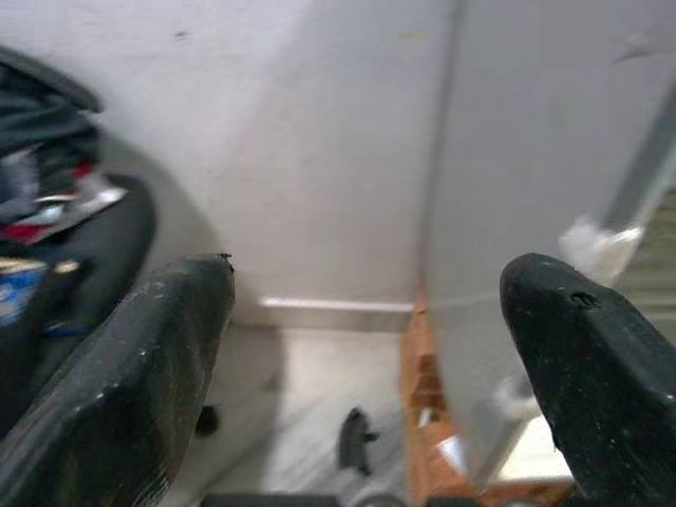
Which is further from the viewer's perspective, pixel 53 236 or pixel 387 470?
pixel 387 470

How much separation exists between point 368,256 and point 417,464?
0.385m

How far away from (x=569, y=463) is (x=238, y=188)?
2.514ft

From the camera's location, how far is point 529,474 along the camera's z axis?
1.802 feet

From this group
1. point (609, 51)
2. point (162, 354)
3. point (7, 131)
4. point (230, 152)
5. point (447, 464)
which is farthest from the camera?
point (230, 152)

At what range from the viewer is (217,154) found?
2.441 ft

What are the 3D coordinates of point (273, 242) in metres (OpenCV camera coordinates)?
(-0.139, -0.021, 0.856)

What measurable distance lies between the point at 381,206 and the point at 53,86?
0.536m

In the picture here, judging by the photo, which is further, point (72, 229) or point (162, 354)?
point (72, 229)

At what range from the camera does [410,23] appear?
59.0 cm

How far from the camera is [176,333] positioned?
0.068m

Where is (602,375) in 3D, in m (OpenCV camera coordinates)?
(0.039, 0.019, 0.065)

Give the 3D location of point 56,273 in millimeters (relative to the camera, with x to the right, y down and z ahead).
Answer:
(-318, 22, 475)

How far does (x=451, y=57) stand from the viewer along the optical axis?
614 millimetres

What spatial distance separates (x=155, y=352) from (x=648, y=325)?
0.245 feet

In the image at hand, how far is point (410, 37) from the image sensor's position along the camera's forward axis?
601 mm

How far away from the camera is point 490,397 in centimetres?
46.6

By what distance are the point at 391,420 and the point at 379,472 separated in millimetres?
99

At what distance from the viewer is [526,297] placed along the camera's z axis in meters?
0.088

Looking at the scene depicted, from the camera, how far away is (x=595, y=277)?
0.285 meters

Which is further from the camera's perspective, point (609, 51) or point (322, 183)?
point (322, 183)

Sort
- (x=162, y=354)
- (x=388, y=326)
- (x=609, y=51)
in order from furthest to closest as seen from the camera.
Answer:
(x=388, y=326)
(x=609, y=51)
(x=162, y=354)

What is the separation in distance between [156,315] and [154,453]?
2.0 cm
